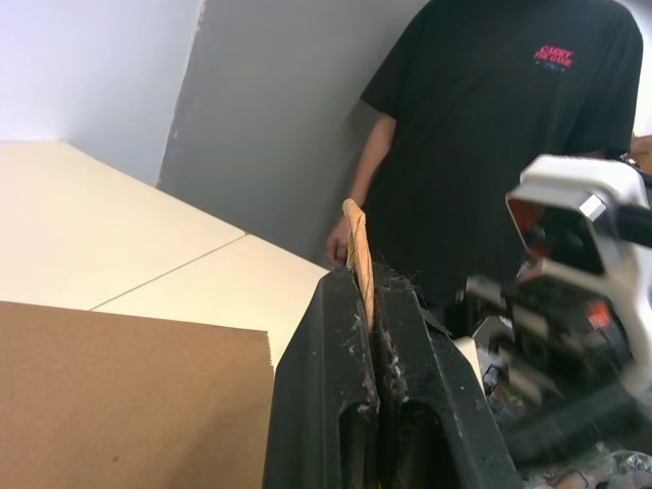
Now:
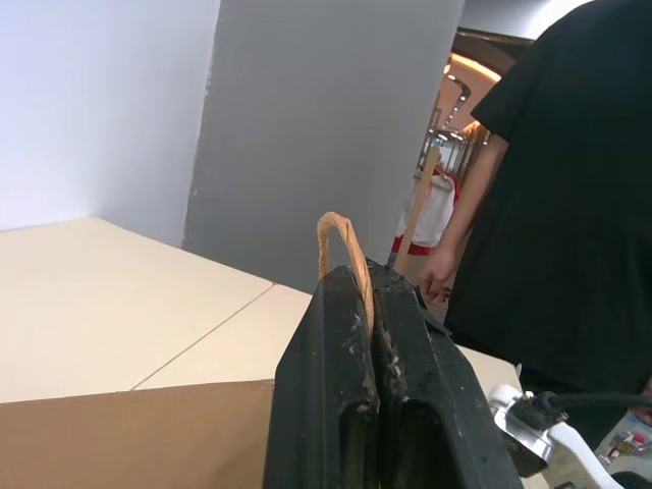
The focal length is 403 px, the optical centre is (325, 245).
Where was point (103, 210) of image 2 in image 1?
[72, 138]
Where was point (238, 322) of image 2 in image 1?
[207, 264]
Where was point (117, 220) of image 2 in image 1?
[88, 150]
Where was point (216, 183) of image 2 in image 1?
[198, 127]
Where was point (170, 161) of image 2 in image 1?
[151, 96]
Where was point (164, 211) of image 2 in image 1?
[140, 148]
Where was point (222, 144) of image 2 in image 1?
[209, 86]
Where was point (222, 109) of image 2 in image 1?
[213, 48]
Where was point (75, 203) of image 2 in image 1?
[43, 123]
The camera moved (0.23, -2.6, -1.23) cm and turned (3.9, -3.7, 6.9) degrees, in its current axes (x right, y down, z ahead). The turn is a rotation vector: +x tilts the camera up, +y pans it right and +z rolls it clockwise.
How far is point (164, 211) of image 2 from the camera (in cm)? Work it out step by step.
Match in image 1: (140, 148)
Lens distortion: small
With the camera's turn undone = (140, 148) rotated by (-3.9, 3.7, -6.9) degrees = (164, 199)
Shift in y = 199 - 211 = -12 px
Pixels from centre = 199 - 245 = -46 px
Depth = (focal length * move down - pixels from centre * move ahead) / shift = (403 * (-2.6) - (-46) * (-1.23)) / (-12) = (-1047.8 - 56.58) / (-12) = -1104.38 / (-12) = 92.0 cm
